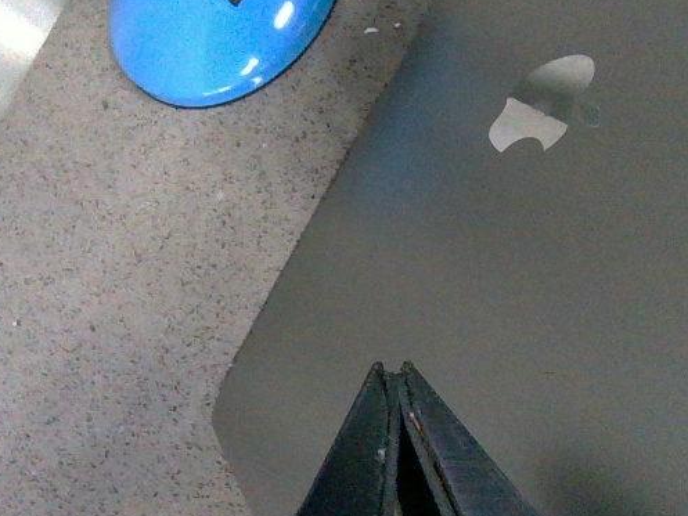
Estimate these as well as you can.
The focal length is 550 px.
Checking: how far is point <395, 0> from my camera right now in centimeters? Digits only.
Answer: 26.5
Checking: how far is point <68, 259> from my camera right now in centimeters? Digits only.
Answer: 29.7
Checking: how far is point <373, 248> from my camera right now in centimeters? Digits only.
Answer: 23.2
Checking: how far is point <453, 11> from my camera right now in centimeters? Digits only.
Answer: 24.7
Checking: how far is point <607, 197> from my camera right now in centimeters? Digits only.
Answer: 19.5
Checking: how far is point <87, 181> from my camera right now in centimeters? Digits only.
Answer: 30.5
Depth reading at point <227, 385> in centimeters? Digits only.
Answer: 23.9
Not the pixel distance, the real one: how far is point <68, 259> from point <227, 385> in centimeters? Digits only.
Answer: 12.7
